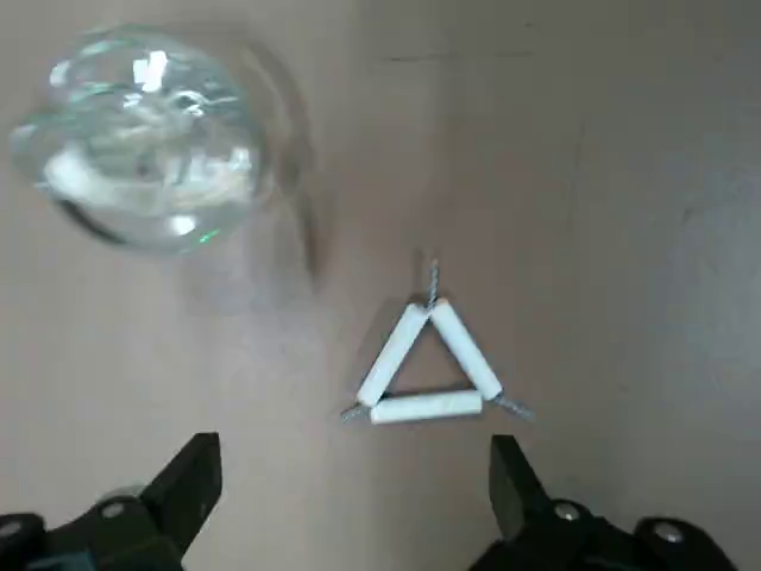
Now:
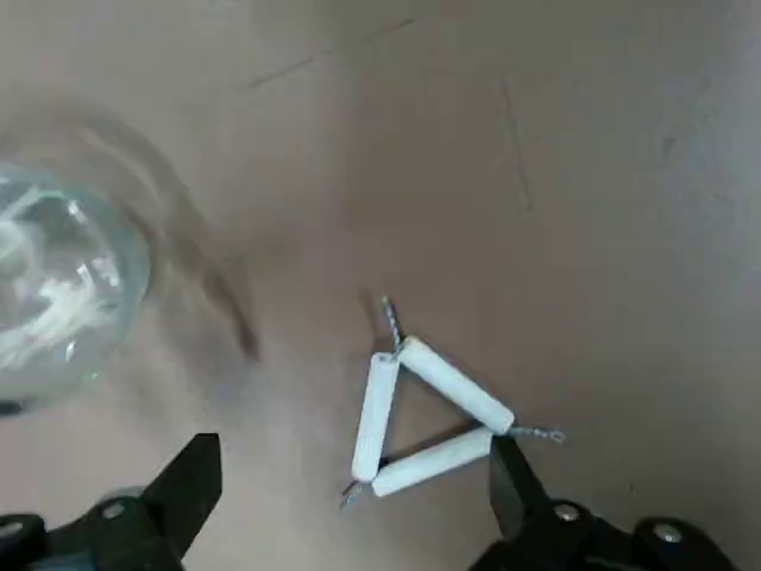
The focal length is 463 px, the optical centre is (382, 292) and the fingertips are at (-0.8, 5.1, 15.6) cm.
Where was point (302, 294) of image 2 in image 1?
[369, 238]
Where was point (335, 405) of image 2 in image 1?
[362, 337]
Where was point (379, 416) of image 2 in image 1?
[395, 357]
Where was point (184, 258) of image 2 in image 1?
[286, 178]
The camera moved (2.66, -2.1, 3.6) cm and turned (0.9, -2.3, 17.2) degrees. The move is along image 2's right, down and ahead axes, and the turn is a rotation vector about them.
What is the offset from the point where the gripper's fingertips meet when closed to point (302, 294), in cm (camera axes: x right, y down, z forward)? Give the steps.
Same point in image 1: (369, 238)
Lens distortion: small
With the camera's turn undone = (369, 238) rotated by (-0.9, 2.3, -17.2) degrees = (373, 249)
Shift in x = 373 - 302 = 71 px
Pixels from centre = 373 - 382 = -9 px
Depth = (focal length × move right - pixels from centre × move ahead) / shift = (463 × 2.66 - (-9) × 3.6) / 71 = (1231.58 - (-32.4)) / 71 = 1263.98 / 71 = 17.8 cm
Right of the camera = (x - centre x) × depth / focal length = (302 - 382) × 17.8 / 463 = -3.1 cm
Down from the camera = (y - centre y) × depth / focal length = (294 - 292) × 17.8 / 463 = 0.1 cm
From the fingertips = (right, down, depth) - fingertips = (-3.1, 0.1, 17.8) - (-0.8, 5.1, 15.6) = (-2.3, -5.0, 2.2) cm
Between the fingers? no
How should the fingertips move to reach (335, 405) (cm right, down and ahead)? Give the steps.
Same point in image 1: (362, 337)
Lens distortion: small
With the camera's turn undone = (362, 337) rotated by (-0.9, 2.3, -17.2) degrees = (396, 345)
Shift in x = 396 - 335 = 61 px
Pixels from centre = 396 - 382 = 14 px
Depth = (focal length × move right - pixels from centre × move ahead) / shift = (463 × 2.66 - 14 × 3.6) / 61 = (1231.58 - 50.4) / 61 = 1181.18 / 61 = 19.4 cm
Right of the camera = (x - centre x) × depth / focal length = (335 - 382) × 19.4 / 463 = -2.0 cm
Down from the camera = (y - centre y) × depth / focal length = (405 - 292) × 19.4 / 463 = 4.7 cm
From the fingertips = (right, down, depth) - fingertips = (-2.0, 4.7, 19.4) - (-0.8, 5.1, 15.6) = (-1.2, -0.4, 3.8) cm
Between the fingers? no
